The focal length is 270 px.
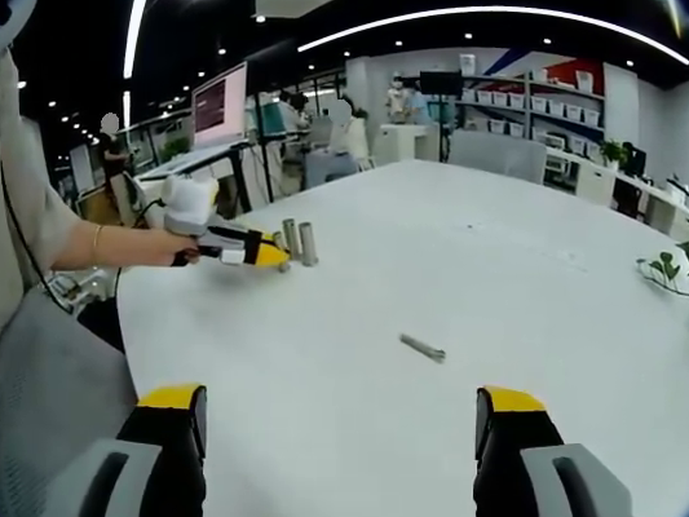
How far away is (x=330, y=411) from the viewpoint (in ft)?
0.674

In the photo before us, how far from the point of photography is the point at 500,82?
372.2cm

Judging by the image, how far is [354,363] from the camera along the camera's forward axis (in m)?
0.251

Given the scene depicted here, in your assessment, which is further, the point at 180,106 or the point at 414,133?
the point at 180,106

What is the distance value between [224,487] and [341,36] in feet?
20.410

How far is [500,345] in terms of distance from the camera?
246 mm

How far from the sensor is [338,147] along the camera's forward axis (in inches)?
96.61

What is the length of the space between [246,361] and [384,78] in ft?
20.078

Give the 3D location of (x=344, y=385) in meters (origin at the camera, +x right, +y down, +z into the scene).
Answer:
(0.001, 0.114, 0.229)

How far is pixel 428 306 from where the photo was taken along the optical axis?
0.313 m

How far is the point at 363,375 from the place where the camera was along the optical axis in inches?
9.34

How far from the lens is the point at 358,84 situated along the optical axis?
4985 mm

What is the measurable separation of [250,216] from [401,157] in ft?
10.305

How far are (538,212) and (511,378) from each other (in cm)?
54.2

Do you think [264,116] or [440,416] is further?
[264,116]

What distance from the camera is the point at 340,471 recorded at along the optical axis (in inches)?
6.20

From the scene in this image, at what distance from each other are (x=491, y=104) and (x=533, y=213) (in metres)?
5.018

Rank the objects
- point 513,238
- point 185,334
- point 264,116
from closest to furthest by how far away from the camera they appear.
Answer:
point 185,334
point 513,238
point 264,116

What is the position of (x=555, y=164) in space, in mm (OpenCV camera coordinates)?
(3185, -1451, 3051)

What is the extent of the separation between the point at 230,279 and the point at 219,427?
0.820ft

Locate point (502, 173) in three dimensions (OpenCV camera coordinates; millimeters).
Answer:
(627, -341, 924)

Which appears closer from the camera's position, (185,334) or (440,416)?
(440,416)

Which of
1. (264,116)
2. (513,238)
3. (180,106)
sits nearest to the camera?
(513,238)
